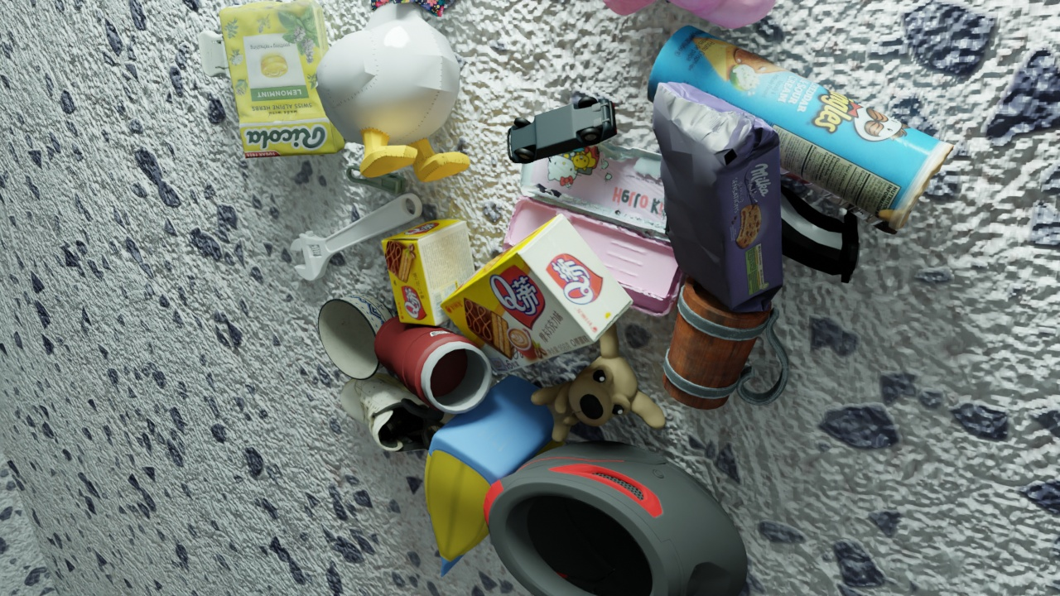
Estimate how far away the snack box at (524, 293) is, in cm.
77.6
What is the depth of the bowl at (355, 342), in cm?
102.2
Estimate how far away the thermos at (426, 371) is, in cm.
89.1
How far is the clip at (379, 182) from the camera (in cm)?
93.0
